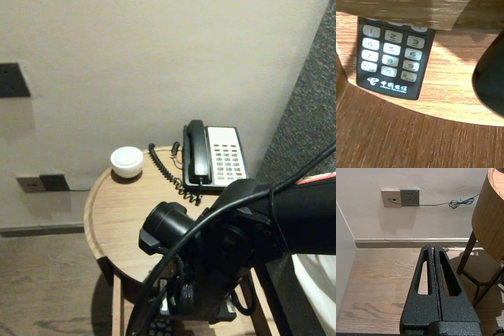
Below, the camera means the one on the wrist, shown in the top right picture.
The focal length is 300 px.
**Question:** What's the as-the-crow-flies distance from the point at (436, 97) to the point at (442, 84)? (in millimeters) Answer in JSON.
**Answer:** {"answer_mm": 18}

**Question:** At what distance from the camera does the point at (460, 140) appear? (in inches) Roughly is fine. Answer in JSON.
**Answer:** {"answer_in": 11}

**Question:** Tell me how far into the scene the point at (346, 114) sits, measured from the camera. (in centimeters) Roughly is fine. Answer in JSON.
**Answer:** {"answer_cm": 26}

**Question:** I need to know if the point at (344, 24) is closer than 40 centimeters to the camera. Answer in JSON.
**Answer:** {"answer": true}

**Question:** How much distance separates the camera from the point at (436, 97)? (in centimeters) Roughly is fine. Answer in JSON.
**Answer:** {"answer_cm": 26}

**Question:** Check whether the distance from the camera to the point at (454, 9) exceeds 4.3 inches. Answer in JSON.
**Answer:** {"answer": false}

